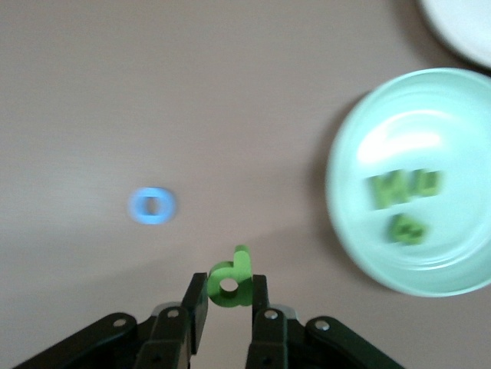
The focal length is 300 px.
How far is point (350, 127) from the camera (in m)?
0.276
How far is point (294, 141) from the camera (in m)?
0.278
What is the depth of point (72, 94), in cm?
26.9
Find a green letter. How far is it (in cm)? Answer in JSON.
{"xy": [238, 269], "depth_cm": 15.2}
